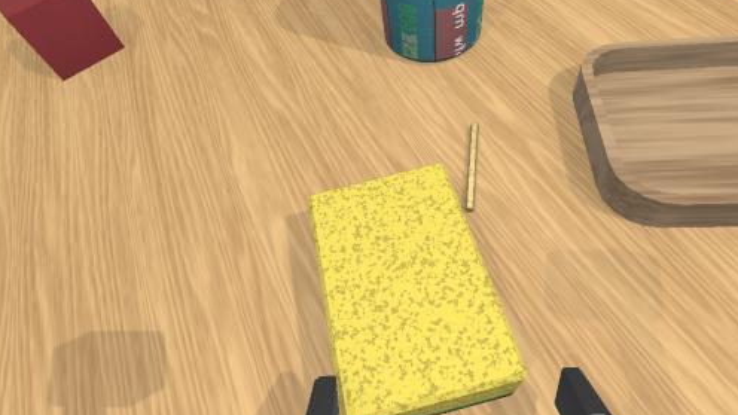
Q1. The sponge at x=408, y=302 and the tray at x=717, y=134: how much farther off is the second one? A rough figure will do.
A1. About 57 mm.

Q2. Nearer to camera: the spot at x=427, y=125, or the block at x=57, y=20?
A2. The spot at x=427, y=125.

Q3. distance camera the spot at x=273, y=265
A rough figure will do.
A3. About 210 mm.

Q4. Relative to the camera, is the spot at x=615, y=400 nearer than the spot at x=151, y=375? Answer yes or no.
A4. Yes.

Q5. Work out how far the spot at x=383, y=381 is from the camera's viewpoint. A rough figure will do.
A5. About 141 mm.

